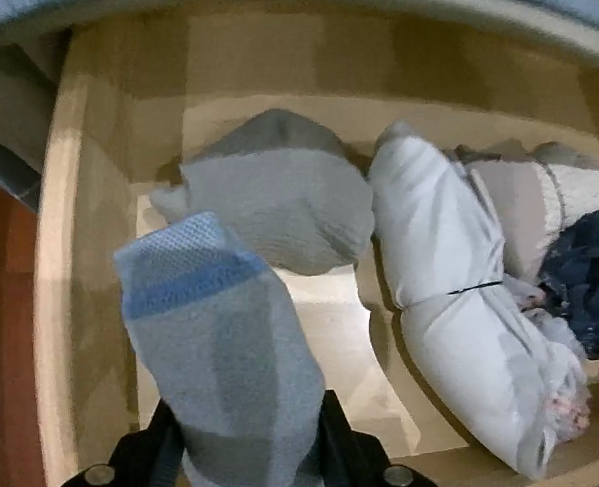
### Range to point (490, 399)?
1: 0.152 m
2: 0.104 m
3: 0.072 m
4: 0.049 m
1

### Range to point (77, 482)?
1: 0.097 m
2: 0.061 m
2

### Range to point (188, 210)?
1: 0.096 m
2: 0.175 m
2

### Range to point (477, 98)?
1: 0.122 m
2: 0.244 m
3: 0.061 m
2

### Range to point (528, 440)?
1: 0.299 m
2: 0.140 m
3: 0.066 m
2

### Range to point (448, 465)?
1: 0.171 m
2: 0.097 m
1

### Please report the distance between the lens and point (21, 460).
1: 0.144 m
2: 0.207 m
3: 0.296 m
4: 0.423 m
4

